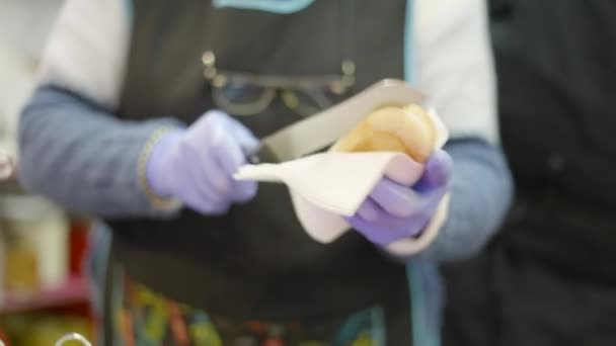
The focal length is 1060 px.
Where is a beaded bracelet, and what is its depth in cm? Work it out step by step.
Position in the image: (143, 173)
Opposite edges: (152, 134), (157, 208)
Size in the image = √((157 − 152)² + (208 − 134)²) = 74 px
Physical size ≈ 8.2 cm
Distance = focal length × physical size / size in the image = 1060 × 8.2 / 74 = 117.5 cm
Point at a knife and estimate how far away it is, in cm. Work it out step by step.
Position in the image: (332, 121)
Opposite edges: (249, 160), (415, 89)
Size in the image = √((415 − 249)² + (160 − 89)²) = 181 px
Physical size ≈ 16.8 cm
Distance = focal length × physical size / size in the image = 1060 × 16.8 / 181 = 98.4 cm
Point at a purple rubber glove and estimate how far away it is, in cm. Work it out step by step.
Position in the image: (204, 164)
Opposite edges: (151, 186), (257, 142)
Size in the image = √((257 − 151)² + (186 − 142)²) = 115 px
Physical size ≈ 11.9 cm
Distance = focal length × physical size / size in the image = 1060 × 11.9 / 115 = 109.7 cm
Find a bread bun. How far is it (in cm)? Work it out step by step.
Position in the image: (393, 133)
Opposite edges: (331, 148), (436, 130)
Size in the image = √((436 − 331)² + (148 − 130)²) = 107 px
Physical size ≈ 9.4 cm
Distance = focal length × physical size / size in the image = 1060 × 9.4 / 107 = 93.1 cm
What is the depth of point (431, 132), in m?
0.944
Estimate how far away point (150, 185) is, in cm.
115.5
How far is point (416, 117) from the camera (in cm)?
93.3
